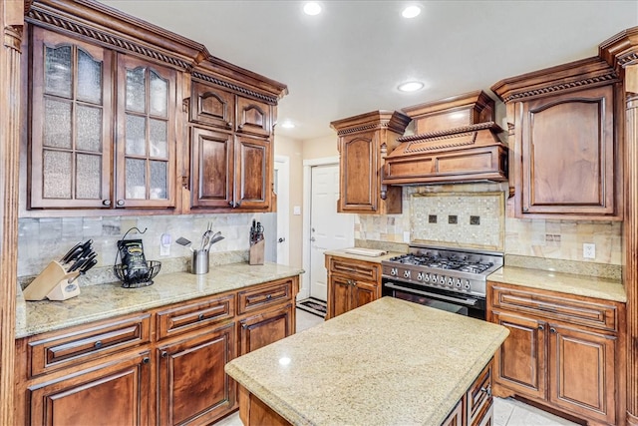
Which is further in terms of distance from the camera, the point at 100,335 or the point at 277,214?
the point at 277,214

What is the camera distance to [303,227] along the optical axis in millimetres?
4781

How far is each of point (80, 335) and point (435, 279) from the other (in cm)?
245

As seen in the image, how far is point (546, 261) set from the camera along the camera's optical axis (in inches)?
106

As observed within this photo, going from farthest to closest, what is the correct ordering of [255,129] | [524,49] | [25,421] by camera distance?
1. [255,129]
2. [524,49]
3. [25,421]

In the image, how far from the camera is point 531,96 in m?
2.49

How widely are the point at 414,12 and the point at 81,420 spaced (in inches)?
102

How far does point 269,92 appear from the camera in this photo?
105 inches

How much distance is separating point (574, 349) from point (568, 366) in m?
0.13

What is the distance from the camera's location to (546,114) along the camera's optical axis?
2441 millimetres

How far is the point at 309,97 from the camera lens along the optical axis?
9.69 ft

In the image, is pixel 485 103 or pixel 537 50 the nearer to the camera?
pixel 537 50

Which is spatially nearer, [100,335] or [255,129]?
[100,335]

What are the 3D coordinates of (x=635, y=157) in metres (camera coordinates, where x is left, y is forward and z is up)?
(-1.87, 1.89, 0.33)

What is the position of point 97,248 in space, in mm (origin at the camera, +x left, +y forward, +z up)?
(1458, 2102, -236)

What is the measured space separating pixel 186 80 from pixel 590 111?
2.82 metres

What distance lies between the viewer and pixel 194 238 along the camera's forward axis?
8.70ft

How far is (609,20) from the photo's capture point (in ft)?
5.62

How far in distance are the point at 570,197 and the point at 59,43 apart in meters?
3.34

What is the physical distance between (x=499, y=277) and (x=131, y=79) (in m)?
2.89

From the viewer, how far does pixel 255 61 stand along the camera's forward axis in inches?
88.9

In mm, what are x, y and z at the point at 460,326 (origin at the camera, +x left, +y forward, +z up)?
(-649, 1470, -523)

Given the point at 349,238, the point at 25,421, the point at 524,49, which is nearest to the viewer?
the point at 25,421
